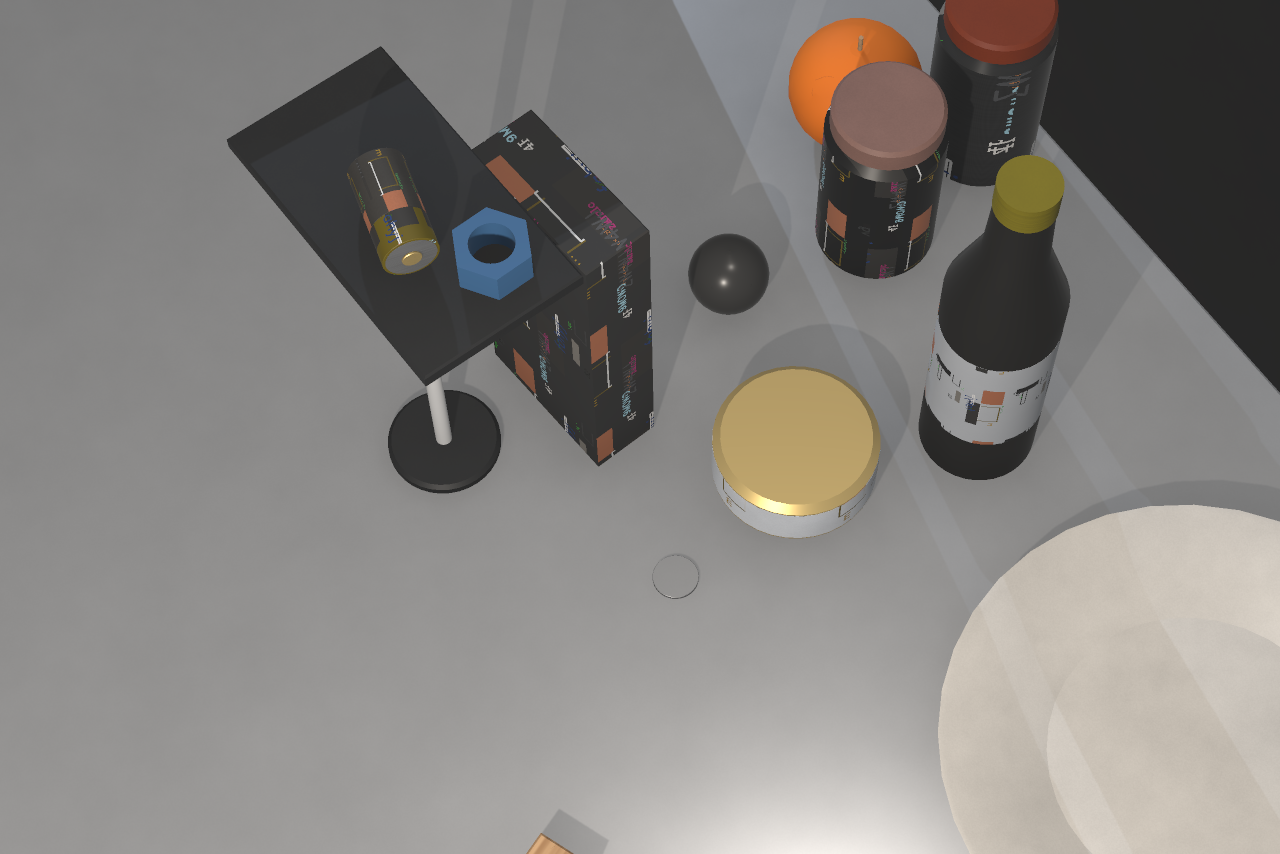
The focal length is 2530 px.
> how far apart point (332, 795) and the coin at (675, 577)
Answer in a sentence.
The coin at (675, 577) lies at a distance from point (332, 795) of about 20 centimeters.
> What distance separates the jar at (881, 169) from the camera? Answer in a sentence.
Measured from the camera, the jar at (881, 169) is 126 centimeters away.
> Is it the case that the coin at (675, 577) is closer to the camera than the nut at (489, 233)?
no
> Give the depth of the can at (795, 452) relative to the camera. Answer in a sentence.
Relative to the camera, the can at (795, 452) sits at a depth of 127 centimeters.
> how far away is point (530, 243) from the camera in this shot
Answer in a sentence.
Point (530, 243) appears at a camera distance of 110 centimeters.
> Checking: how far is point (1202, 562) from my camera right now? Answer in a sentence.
In this image, the depth of point (1202, 562) is roughly 126 centimeters.
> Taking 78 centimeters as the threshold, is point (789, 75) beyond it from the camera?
yes
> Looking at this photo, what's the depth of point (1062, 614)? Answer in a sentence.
The z-distance from the camera to point (1062, 614) is 125 centimeters.
